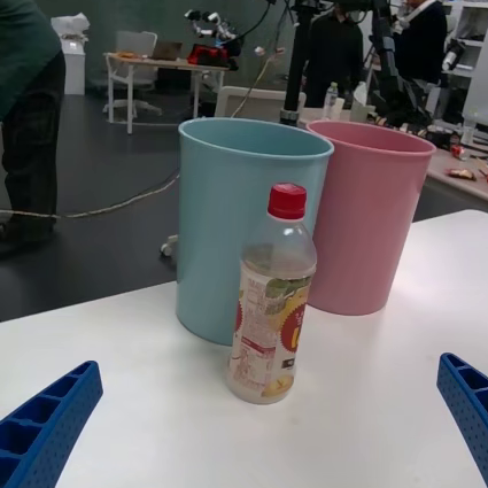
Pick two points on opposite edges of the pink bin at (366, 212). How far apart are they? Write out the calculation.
Real span ~ 26.5 cm
Edges: (370, 124), (370, 314)
Apparent span = 314 - 124 = 190 px
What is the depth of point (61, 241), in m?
2.430
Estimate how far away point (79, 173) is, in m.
3.486
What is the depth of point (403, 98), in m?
0.982
